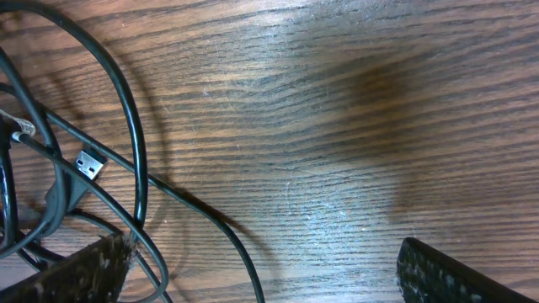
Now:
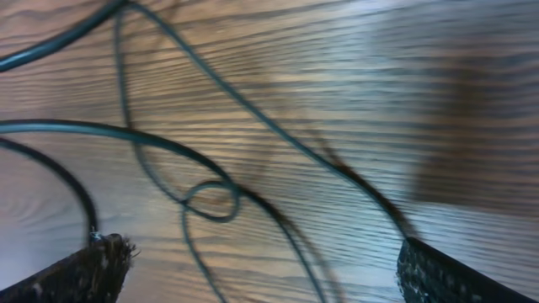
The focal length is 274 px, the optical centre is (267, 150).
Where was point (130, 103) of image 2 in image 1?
out of view
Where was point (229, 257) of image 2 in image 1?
hidden
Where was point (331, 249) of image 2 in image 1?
[185, 260]
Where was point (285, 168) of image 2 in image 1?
[127, 191]
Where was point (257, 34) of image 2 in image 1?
[70, 68]
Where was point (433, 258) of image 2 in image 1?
on the gripper
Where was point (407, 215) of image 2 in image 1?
[232, 217]
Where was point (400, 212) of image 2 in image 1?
[227, 216]
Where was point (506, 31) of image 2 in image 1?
[254, 59]
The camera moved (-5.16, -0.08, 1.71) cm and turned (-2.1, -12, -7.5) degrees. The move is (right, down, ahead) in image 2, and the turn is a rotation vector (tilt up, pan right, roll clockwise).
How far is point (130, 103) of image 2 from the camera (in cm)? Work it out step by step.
Same point in image 1: out of view, so can't triangulate
Estimated depth ≈ 17.0 cm
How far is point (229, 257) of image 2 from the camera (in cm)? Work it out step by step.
Same point in image 1: hidden, so can't triangulate
Estimated depth ≈ 17.5 cm
